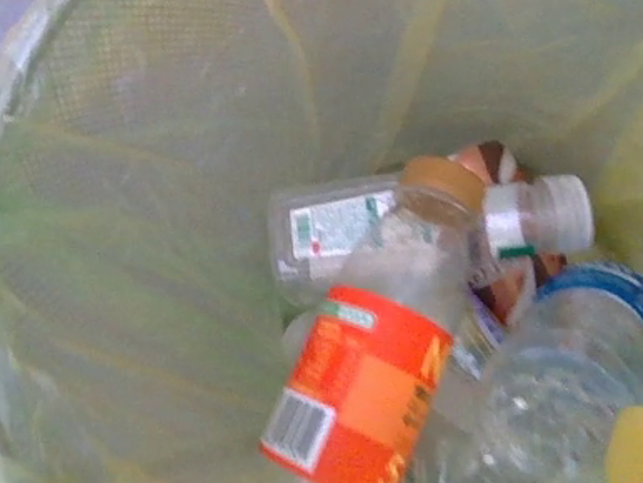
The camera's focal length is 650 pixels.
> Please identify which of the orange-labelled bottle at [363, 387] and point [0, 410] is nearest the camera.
point [0, 410]
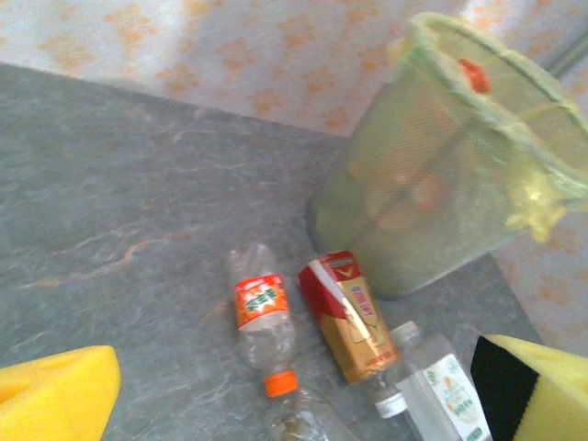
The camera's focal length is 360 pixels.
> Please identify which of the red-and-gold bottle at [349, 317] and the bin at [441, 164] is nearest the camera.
the bin
